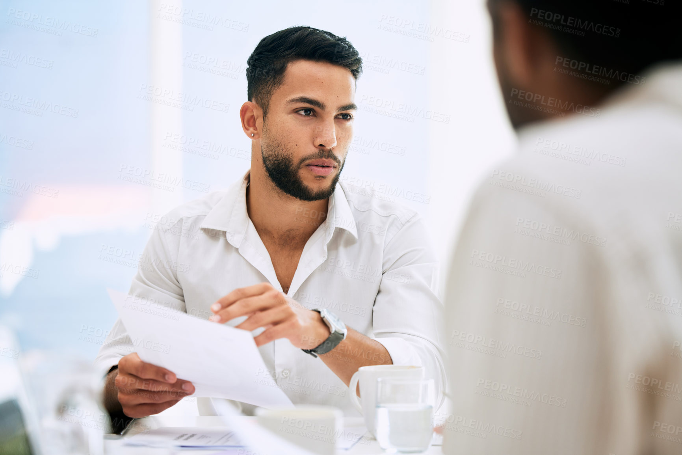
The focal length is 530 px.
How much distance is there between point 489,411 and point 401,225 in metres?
1.30

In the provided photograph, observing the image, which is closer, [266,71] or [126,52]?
[266,71]

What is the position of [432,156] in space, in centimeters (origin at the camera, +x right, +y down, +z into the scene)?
(53, -41, 311)

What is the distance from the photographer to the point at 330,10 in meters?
3.06

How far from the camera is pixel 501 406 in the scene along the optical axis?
372 mm

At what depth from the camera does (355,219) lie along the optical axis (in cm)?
169

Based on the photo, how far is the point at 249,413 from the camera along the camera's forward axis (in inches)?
54.7

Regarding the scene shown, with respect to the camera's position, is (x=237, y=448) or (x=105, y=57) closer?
(x=237, y=448)

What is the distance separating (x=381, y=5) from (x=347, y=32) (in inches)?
10.0

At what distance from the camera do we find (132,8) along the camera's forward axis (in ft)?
9.83

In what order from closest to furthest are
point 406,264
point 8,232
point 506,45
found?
point 506,45 → point 406,264 → point 8,232

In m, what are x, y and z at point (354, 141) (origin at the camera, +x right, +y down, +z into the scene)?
(0.07, -0.48, 2.98)

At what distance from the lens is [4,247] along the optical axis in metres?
2.72

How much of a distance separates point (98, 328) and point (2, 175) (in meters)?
0.94

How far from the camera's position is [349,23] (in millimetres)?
3055

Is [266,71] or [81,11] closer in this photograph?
[266,71]

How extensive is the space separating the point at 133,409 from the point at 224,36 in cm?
245

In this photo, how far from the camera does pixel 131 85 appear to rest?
298 cm

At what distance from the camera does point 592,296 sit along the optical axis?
36 cm

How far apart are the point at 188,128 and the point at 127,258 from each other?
2.64 feet

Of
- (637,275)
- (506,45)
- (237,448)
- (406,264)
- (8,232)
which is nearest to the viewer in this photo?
(637,275)

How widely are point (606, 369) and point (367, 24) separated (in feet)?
9.76

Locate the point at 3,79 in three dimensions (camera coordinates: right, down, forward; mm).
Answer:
(-1794, -784, 2820)
